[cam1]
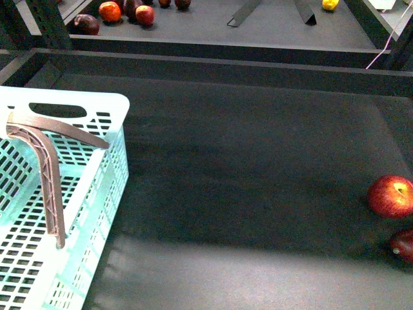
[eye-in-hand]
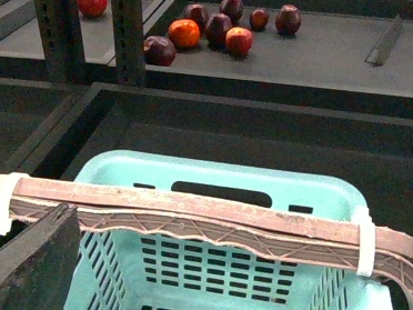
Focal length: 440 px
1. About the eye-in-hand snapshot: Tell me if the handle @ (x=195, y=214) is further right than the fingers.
no
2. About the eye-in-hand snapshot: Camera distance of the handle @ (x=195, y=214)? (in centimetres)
26.3
